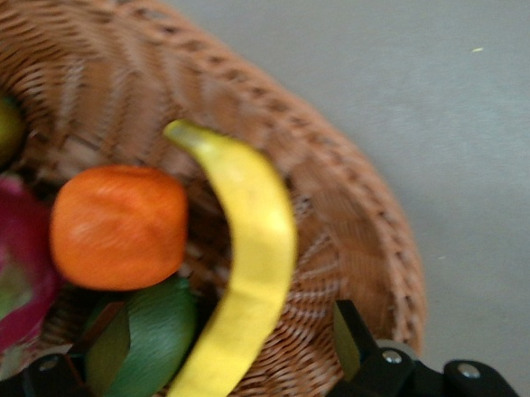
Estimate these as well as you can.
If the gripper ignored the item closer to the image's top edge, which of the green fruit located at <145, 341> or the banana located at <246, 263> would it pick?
The green fruit.

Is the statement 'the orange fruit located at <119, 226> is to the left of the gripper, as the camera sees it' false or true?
True.

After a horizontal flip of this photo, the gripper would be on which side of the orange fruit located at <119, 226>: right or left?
Left.

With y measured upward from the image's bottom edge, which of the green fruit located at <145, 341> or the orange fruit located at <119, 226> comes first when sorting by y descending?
The orange fruit.

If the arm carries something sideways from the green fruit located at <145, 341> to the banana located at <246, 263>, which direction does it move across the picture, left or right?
Right.

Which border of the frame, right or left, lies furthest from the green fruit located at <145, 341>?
Right.

